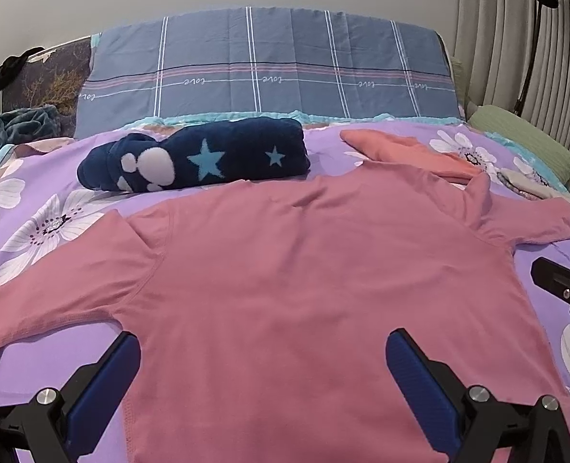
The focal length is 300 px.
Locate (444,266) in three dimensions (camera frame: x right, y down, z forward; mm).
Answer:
(168, 35, 277)

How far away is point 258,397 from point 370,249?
185 millimetres

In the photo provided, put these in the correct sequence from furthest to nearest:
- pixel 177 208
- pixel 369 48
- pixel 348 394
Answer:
pixel 369 48
pixel 177 208
pixel 348 394

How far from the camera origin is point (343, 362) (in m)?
0.20

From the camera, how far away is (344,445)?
14.4cm

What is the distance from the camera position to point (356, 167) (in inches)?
17.37

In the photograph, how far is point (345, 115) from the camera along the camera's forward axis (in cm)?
96.3

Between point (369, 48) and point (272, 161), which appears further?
point (369, 48)

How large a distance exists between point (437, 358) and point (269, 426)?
135 mm

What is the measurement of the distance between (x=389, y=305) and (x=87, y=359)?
257 millimetres

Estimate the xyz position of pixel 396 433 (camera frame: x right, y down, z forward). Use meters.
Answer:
(0.075, 0.128, 0.148)

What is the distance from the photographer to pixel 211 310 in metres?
0.23

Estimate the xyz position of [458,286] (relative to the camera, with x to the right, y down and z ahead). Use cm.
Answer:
(17.3, 5.2, 25.4)

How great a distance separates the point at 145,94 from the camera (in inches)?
31.06

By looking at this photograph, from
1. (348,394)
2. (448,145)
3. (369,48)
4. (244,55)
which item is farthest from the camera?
(369,48)

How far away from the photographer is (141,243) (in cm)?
27.9

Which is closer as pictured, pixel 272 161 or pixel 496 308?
pixel 496 308

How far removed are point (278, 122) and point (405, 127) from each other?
49.0cm

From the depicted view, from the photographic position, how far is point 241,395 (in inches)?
6.73

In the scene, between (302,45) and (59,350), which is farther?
(302,45)

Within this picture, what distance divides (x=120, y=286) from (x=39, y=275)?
0.433ft

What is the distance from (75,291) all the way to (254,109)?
787 mm

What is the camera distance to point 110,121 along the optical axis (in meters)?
0.74
